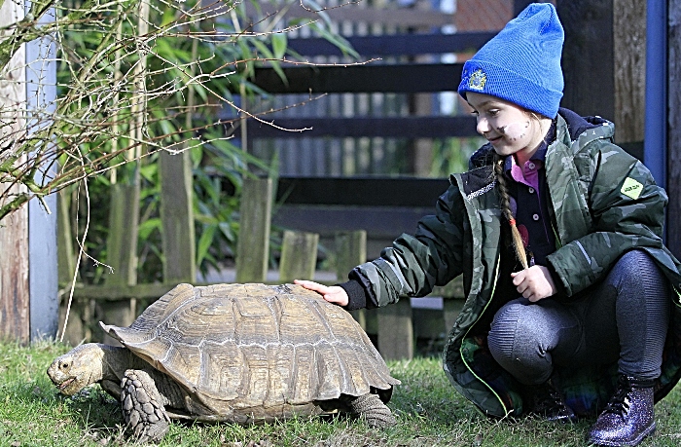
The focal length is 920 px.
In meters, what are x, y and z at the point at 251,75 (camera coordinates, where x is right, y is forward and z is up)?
(-0.66, 6.77, 1.09)

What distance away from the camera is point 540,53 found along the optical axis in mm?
3406

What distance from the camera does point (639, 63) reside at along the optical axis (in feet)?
15.8

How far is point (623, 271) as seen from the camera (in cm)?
324

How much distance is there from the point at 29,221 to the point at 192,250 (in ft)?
3.65

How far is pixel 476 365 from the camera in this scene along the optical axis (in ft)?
11.8

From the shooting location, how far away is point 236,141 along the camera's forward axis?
9625 mm

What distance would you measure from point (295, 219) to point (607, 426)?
4.64 m

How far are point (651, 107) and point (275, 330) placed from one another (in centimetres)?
261

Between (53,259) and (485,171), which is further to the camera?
(53,259)

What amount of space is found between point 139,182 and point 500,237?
326 centimetres

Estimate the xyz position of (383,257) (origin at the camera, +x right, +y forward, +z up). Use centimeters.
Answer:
(17, 361, -13)

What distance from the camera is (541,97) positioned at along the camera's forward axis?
11.1 ft

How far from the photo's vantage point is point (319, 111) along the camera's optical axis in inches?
439

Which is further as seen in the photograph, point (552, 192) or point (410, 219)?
point (410, 219)

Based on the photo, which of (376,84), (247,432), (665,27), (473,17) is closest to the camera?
(247,432)

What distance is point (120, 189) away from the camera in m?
5.65

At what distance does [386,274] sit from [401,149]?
8551 mm

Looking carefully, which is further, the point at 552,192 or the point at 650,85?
the point at 650,85

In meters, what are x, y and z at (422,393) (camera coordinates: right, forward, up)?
(0.35, 3.95, -0.73)

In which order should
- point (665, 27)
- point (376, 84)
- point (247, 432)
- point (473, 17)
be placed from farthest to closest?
point (473, 17)
point (376, 84)
point (665, 27)
point (247, 432)

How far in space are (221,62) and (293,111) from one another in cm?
407

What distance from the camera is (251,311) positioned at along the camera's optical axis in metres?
3.25
